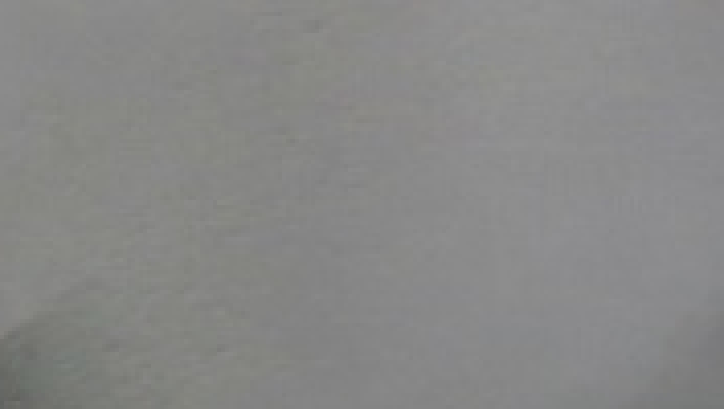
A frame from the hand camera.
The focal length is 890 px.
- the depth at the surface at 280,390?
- 9.7 cm
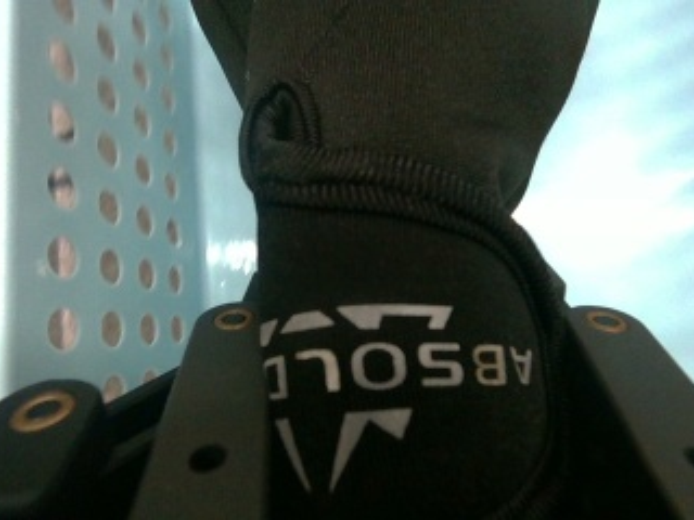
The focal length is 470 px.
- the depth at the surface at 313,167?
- 7.4 cm
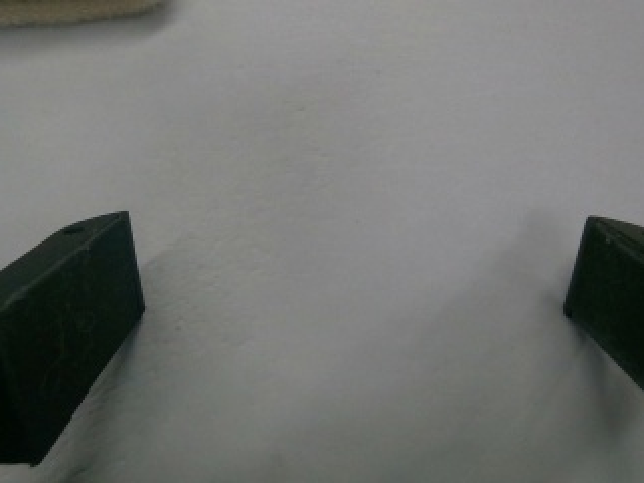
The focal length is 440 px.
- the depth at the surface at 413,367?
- 9.2 cm
